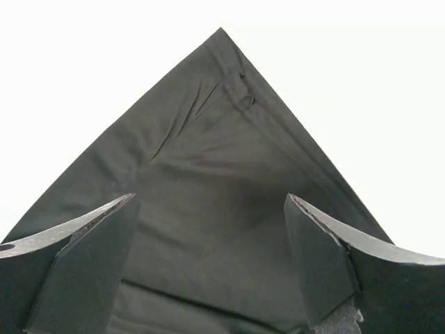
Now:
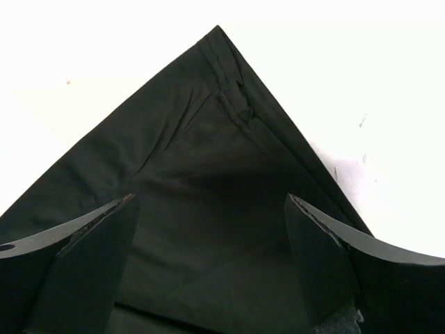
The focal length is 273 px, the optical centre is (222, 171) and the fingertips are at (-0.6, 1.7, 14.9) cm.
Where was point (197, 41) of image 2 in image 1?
[204, 41]
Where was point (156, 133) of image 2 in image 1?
[169, 122]
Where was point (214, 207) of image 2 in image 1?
[223, 187]
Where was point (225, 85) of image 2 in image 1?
[229, 77]
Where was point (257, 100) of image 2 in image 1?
[257, 89]
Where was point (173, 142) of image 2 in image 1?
[185, 129]
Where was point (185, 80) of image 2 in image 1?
[195, 74]
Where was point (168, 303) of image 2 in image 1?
[180, 282]
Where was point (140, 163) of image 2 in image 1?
[156, 149]
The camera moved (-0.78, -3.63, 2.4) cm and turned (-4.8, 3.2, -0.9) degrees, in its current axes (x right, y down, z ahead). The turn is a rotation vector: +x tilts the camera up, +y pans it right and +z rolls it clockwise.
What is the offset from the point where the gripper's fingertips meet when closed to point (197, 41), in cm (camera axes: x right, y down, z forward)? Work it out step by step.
Match in image 1: (204, 41)
Lens distortion: small
With the camera's turn undone = (204, 41) rotated by (4.8, -3.2, 0.9) degrees = (190, 11)
Parallax in y = 11 - 41 = -30 px
Pixels from centre = 11 - 171 = -160 px
Depth = (focal length * move down - pixels from centre * move ahead) / parallax = (273 * (-3.63) - (-160) * 2.4) / (-30) = (-990.99 - (-384)) / (-30) = -606.99 / (-30) = 20.2 cm
Right of the camera = (x - centre x) * depth / focal length = (197 - 222) * 20.2 / 273 = -1.8 cm
Down from the camera = (y - centre y) * depth / focal length = (41 - 171) * 20.2 / 273 = -9.6 cm
From the fingertips = (right, down, depth) - fingertips = (-1.8, -9.6, 20.2) - (-0.6, 1.7, 14.9) = (-1.2, -11.3, 5.3) cm
Between the fingers? no
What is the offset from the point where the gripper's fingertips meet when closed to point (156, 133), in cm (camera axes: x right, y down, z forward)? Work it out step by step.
Match in image 1: (169, 122)
Lens distortion: small
With the camera's turn undone = (169, 122) rotated by (4.8, -3.2, 0.9) degrees = (153, 96)
Parallax in y = 96 - 133 = -37 px
Pixels from centre = 96 - 171 = -75 px
Depth = (focal length * move down - pixels from centre * move ahead) / parallax = (273 * (-3.63) - (-75) * 2.4) / (-37) = (-990.99 - (-180)) / (-37) = -810.99 / (-37) = 21.9 cm
Right of the camera = (x - centre x) * depth / focal length = (156 - 222) * 21.9 / 273 = -5.3 cm
Down from the camera = (y - centre y) * depth / focal length = (133 - 171) * 21.9 / 273 = -3.0 cm
From the fingertips = (right, down, depth) - fingertips = (-5.3, -3.0, 21.9) - (-0.6, 1.7, 14.9) = (-4.7, -4.7, 7.0) cm
Between the fingers? no
